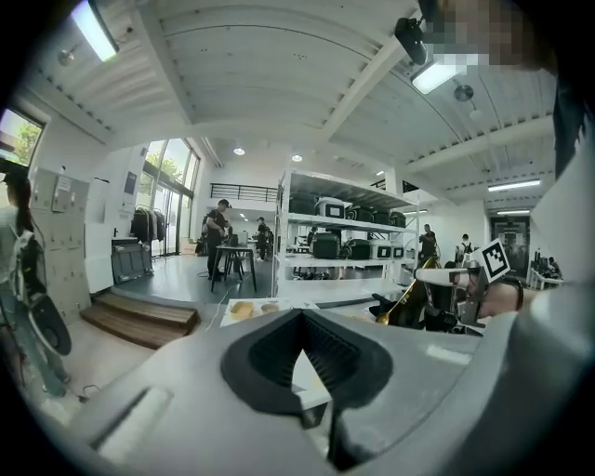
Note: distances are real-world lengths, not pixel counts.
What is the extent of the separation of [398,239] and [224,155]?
7.91m

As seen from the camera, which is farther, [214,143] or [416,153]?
[214,143]

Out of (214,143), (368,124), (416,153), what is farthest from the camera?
(214,143)

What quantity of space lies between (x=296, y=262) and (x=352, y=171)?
6594 millimetres

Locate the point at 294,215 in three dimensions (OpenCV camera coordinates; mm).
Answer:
(-44, -213, 1201)

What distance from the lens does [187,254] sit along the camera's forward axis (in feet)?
14.77

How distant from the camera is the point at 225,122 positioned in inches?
56.31

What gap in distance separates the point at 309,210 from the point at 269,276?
7.595 feet

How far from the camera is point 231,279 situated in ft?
8.62

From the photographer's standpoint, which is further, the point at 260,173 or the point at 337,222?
the point at 260,173

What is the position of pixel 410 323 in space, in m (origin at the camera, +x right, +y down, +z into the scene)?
(1.074, 0.808, 1.027)

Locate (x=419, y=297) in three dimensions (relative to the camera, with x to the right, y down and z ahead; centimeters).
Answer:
(110.6, 53.7, 100.1)

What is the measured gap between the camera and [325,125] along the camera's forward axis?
1622 millimetres

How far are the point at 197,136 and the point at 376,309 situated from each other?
10.933 ft

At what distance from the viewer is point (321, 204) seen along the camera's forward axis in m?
1.42

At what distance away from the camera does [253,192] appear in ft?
21.78

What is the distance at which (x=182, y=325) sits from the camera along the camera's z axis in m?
1.21

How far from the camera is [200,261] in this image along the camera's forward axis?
373.9 cm

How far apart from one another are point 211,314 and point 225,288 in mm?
623

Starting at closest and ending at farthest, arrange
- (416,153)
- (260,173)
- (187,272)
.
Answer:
(416,153) → (187,272) → (260,173)

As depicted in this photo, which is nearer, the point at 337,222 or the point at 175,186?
the point at 337,222

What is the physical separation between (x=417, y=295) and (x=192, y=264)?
4685 millimetres

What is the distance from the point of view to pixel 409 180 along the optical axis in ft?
7.79
